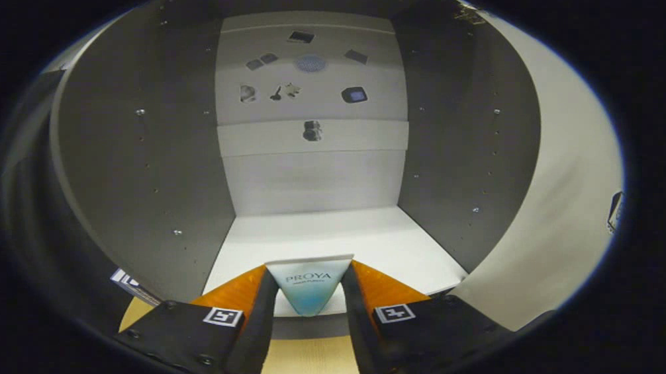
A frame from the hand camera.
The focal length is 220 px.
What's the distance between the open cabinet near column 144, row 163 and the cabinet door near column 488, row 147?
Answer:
15.2 inches
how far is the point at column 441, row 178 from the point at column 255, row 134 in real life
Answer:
13.7 inches
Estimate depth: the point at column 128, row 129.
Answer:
4.8 inches
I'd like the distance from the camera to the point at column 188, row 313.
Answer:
2.4 inches
